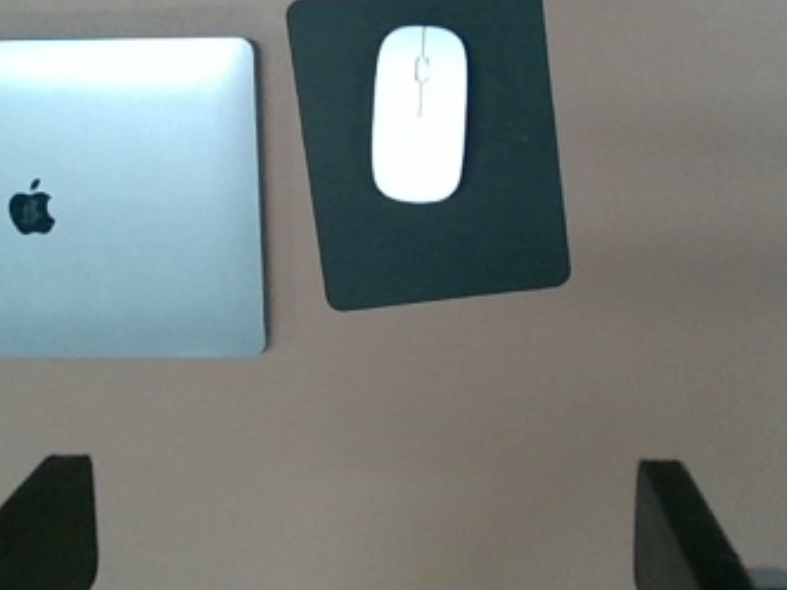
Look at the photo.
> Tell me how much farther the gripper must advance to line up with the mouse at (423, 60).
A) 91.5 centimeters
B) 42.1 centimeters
B)
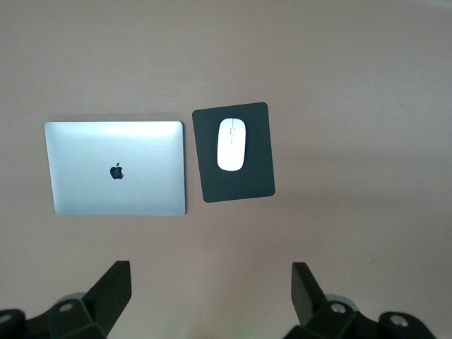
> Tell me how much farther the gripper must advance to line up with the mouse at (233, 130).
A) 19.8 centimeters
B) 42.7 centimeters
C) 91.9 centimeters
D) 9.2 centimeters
B)
